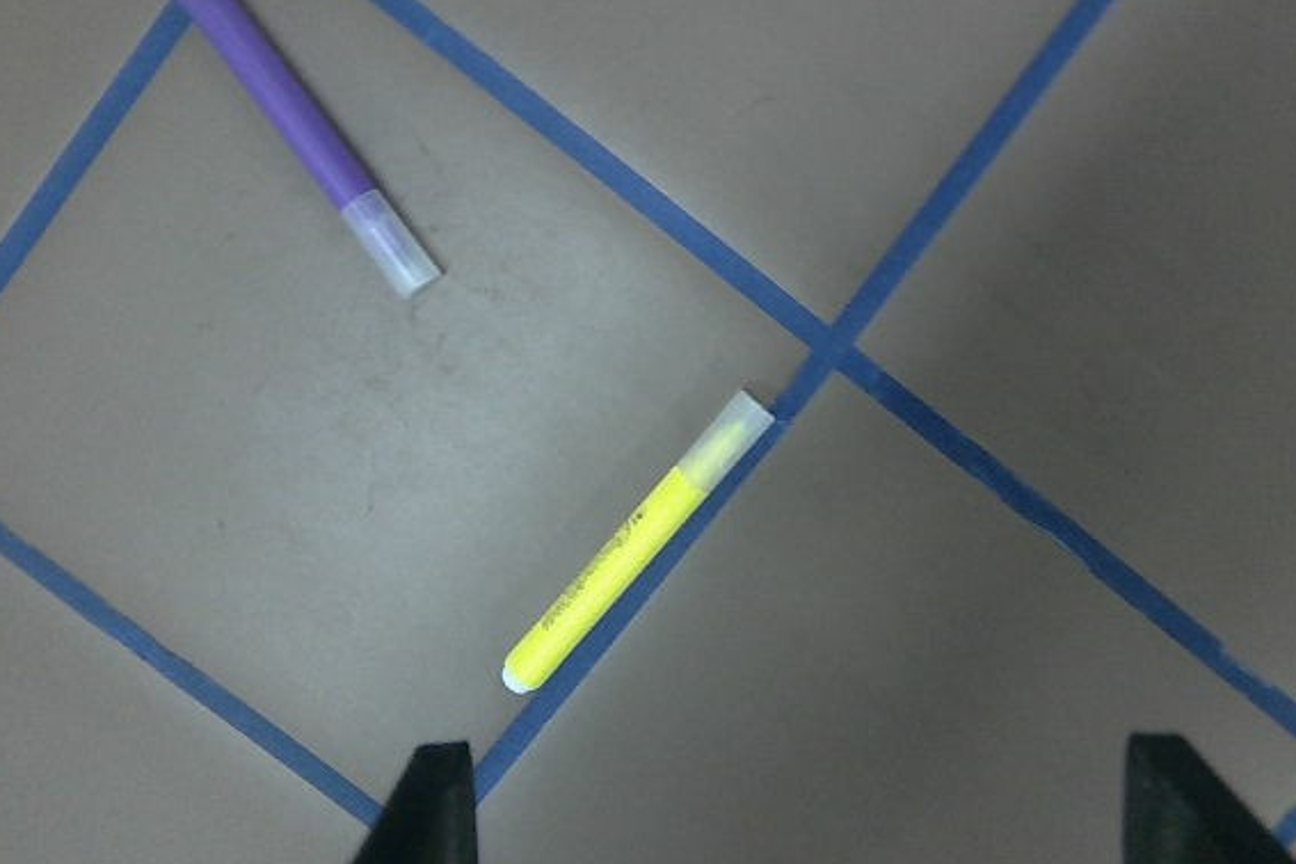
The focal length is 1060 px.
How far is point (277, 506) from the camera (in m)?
0.343
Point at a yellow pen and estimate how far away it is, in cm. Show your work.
Location: (741, 421)
Edge pixels: (509, 687), (758, 404)
Size in the image = √((758 - 509)² + (687 - 404)²) = 377 px
Actual size ≈ 12.4 cm
Depth = focal length · actual size / size in the image = 1060 · 12.4 / 377 = 34.9 cm
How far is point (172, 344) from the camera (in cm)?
33.9
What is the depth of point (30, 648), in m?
0.354
